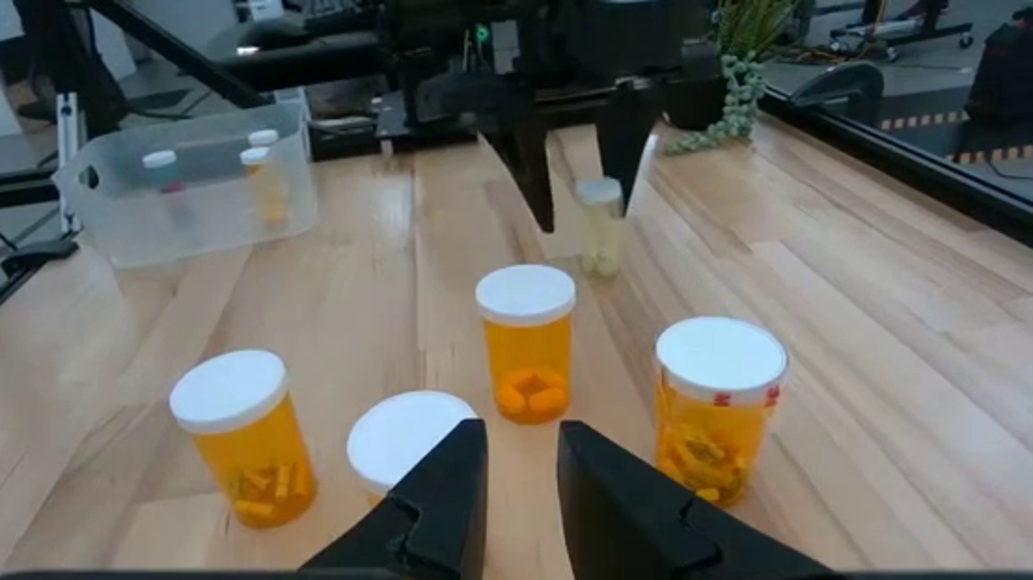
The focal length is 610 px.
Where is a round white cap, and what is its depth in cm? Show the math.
Pixel: (411, 420)
Edge pixels: (354, 470), (446, 393)
Size in the image = √((446 - 354)² + (470 - 393)²) = 120 px
Real size ≈ 4.1 cm
Depth = focal length × real size / size in the image = 610 × 4.1 / 120 = 20.8 cm
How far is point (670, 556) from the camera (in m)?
0.06
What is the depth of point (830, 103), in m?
0.62
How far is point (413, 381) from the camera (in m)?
0.34
